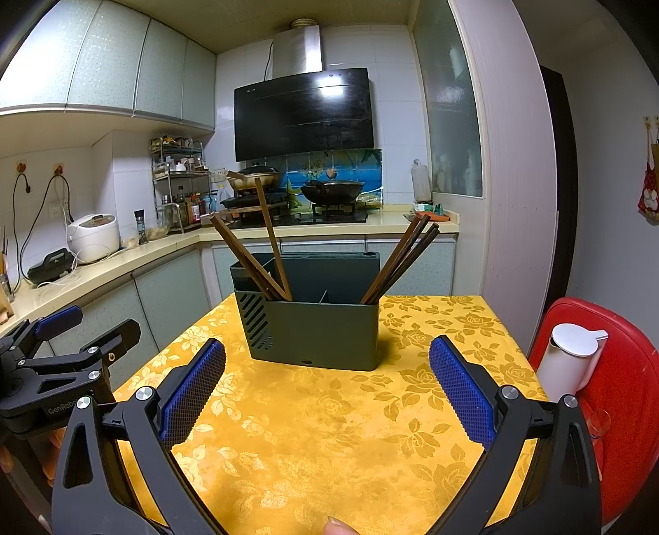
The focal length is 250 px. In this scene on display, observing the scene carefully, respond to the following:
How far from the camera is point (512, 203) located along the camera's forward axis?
0.622 meters

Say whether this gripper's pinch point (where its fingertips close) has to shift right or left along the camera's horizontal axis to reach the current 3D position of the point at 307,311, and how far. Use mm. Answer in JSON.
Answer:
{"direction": "left", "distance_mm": 27}

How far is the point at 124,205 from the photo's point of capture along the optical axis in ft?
3.253

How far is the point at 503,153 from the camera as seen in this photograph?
578 millimetres

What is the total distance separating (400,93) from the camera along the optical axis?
1245 mm

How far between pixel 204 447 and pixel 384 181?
1.518 m

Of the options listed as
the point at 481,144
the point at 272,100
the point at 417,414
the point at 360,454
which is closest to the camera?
the point at 360,454

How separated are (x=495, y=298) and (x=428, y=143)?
41.40 inches

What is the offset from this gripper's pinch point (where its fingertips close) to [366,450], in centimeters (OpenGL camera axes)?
(4.2, -16.0, -9.2)

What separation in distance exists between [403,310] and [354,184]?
797mm

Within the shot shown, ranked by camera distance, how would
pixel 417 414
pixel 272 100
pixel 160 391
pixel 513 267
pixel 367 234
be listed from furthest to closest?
pixel 272 100 → pixel 367 234 → pixel 513 267 → pixel 417 414 → pixel 160 391

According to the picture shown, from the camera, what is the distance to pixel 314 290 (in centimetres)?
37.5

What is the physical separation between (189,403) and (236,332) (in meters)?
0.431

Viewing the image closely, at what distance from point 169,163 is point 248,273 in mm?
1273

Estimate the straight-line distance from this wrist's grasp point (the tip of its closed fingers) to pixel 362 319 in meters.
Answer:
0.203

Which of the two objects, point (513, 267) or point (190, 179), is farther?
point (190, 179)

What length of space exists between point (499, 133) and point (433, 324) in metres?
0.626

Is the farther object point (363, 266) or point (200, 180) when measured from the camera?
point (200, 180)

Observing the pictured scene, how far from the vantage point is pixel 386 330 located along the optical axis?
0.458 meters

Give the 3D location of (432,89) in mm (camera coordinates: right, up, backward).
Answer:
(573, 982, -1030)

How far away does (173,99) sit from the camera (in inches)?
39.81

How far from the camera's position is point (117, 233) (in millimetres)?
895

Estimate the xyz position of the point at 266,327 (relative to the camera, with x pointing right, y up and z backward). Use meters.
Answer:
(-0.090, -0.086, -0.366)

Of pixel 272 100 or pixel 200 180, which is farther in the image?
pixel 200 180

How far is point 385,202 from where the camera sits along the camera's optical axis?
4.882 feet

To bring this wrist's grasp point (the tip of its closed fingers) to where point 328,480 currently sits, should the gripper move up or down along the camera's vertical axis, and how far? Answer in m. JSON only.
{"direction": "down", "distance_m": 0.174}

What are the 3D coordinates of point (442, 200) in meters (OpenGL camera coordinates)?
(0.583, 0.352, -1.156)
